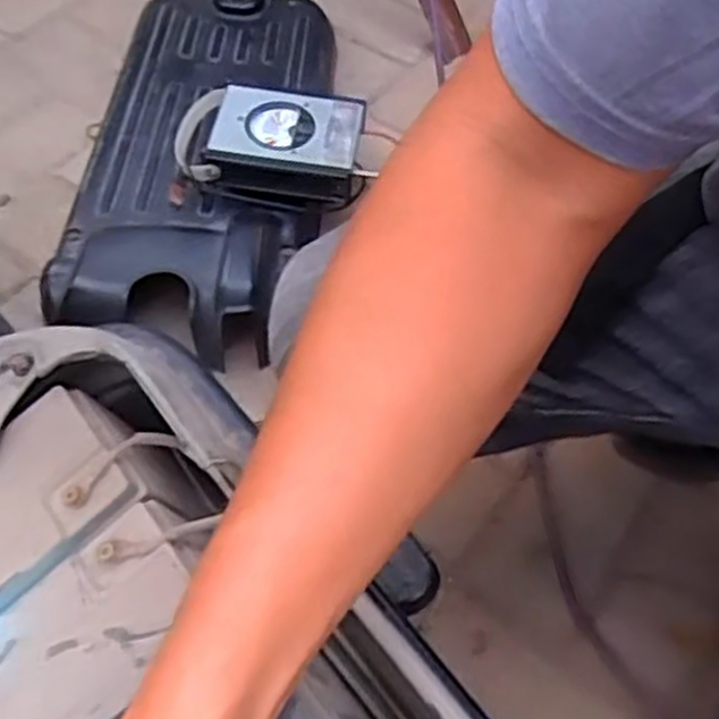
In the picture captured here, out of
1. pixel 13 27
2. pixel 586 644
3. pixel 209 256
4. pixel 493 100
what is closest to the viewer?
pixel 493 100

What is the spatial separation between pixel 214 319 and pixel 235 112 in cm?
20.9

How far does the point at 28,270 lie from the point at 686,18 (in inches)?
29.26

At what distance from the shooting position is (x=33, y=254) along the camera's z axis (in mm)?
856

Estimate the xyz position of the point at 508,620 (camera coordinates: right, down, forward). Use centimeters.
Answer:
(11.8, 20.3, 67.2)

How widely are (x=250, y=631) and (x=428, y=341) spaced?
0.354ft

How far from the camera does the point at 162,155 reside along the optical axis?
2.770ft

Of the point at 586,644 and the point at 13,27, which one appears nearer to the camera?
the point at 586,644

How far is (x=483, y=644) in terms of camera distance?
66.5 cm

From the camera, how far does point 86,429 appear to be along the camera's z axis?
418 millimetres

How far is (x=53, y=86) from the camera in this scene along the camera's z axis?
0.955 meters

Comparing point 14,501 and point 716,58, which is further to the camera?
point 14,501

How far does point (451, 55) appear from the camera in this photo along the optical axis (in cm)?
103.8

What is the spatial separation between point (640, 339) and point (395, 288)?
218 millimetres

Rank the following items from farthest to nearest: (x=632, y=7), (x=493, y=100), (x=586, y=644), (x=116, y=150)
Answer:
1. (x=116, y=150)
2. (x=586, y=644)
3. (x=493, y=100)
4. (x=632, y=7)

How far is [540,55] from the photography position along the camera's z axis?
25.7 cm

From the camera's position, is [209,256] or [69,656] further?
[209,256]

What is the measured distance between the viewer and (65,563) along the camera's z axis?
394 mm

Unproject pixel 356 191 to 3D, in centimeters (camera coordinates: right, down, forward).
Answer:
(-0.3, -16.5, 81.3)

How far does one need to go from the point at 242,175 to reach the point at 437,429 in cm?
56.1

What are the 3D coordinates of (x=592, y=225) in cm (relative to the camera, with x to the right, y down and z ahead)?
(8.4, -4.8, 29.4)

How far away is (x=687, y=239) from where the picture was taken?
1.382 ft

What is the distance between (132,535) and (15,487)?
0.066 metres
